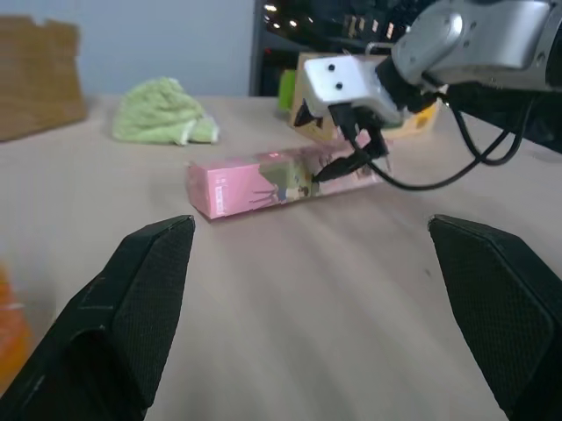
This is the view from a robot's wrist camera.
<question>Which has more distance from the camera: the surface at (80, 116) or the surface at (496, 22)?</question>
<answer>the surface at (80, 116)</answer>
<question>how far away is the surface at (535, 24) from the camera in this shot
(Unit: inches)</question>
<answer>8.3 inches</answer>
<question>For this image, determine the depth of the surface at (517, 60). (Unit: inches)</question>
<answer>8.6 inches</answer>
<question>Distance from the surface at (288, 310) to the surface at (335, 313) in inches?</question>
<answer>1.3 inches</answer>
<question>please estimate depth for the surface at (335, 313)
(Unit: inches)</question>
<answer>10.0 inches</answer>
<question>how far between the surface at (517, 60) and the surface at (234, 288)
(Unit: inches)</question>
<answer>9.7 inches</answer>
